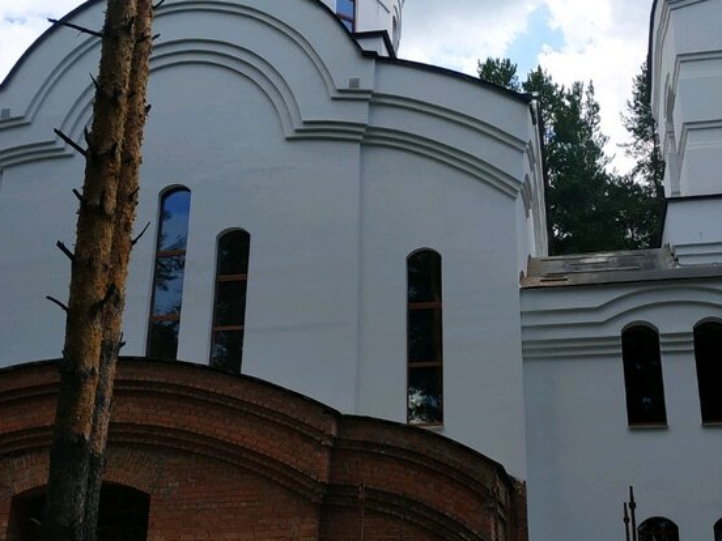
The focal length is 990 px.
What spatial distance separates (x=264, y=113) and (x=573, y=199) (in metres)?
13.9

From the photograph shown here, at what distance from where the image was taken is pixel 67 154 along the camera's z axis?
13.2 m

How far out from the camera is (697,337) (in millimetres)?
11149

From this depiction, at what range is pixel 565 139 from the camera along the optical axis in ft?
88.2

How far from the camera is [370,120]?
12.3 m

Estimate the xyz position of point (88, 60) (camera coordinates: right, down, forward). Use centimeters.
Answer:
(-358, -278, 1350)

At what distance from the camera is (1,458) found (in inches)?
375

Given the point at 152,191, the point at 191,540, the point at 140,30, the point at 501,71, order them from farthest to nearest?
the point at 501,71 → the point at 152,191 → the point at 191,540 → the point at 140,30

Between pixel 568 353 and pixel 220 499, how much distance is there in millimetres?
4399

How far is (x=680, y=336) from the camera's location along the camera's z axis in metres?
11.0

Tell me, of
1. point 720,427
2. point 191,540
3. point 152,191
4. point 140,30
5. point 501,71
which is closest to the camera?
point 140,30

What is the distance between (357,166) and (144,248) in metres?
2.76

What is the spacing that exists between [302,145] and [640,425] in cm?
527

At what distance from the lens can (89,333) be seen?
211 inches

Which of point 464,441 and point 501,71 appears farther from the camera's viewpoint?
point 501,71

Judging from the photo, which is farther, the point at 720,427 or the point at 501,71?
the point at 501,71

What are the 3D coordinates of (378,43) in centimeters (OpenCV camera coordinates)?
(31, -386, 1691)

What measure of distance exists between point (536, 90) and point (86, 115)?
1769 cm

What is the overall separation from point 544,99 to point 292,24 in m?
16.4

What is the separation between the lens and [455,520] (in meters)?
8.70

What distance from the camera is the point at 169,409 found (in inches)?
363

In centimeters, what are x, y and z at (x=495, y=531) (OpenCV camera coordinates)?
(124, 241, 911)

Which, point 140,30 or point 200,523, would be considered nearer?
point 140,30
